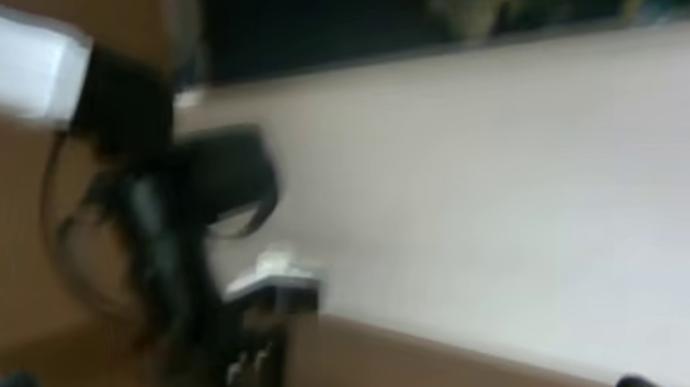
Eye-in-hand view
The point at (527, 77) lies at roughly 0.666 m from the camera.
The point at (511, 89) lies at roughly 0.681 m from the camera.
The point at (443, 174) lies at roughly 0.762 m from the camera.
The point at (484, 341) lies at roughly 0.758 m from the camera.
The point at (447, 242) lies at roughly 0.773 m from the camera.
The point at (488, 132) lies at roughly 0.709 m from the camera.
